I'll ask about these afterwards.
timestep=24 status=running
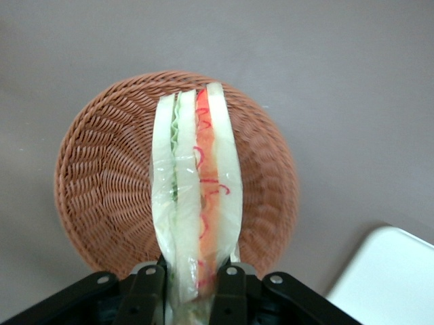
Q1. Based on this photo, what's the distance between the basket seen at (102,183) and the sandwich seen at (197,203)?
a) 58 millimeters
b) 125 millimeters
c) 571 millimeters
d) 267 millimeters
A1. d

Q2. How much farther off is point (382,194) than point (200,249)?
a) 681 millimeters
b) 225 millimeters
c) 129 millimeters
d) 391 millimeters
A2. b

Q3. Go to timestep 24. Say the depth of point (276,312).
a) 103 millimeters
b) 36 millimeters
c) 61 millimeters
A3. a

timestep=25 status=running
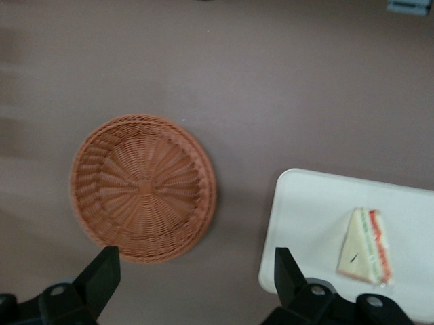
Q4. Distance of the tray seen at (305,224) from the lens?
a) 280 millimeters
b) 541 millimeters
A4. b

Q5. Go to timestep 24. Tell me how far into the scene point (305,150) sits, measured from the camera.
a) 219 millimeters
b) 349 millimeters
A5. b

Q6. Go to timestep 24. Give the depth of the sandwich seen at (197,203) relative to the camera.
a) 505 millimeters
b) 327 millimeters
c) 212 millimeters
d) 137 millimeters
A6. d

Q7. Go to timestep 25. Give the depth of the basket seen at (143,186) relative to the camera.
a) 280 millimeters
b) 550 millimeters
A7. b

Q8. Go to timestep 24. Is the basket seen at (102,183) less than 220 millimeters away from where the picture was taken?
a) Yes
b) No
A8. b

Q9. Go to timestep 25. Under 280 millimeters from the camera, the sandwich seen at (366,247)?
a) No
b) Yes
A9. a

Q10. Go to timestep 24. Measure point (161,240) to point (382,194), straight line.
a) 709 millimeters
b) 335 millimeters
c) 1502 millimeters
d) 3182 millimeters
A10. b

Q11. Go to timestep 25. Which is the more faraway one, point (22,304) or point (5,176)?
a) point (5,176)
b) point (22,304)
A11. a

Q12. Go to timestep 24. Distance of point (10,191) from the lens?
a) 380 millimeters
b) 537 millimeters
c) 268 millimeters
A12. a

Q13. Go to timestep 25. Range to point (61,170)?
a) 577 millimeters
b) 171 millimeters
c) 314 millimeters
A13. a

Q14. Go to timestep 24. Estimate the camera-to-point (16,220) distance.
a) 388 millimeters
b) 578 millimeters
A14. a

